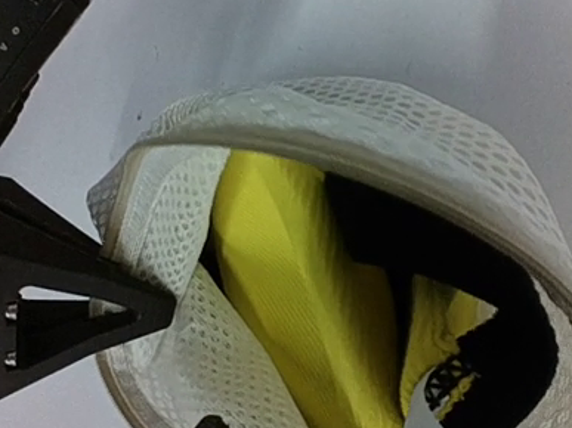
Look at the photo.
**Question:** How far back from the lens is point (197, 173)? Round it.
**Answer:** Point (197, 173) sits about 16 centimetres away.

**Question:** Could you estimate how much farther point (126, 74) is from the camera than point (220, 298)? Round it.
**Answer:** Depth difference is 12 centimetres.

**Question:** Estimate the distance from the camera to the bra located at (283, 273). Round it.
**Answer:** It's roughly 16 centimetres from the lens.

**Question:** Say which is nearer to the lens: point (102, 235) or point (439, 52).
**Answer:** Point (102, 235), it seems.

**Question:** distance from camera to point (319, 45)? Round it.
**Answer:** That's 24 centimetres.

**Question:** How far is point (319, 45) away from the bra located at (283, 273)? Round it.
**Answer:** Roughly 13 centimetres.

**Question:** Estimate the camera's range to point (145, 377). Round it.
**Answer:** 19 centimetres.

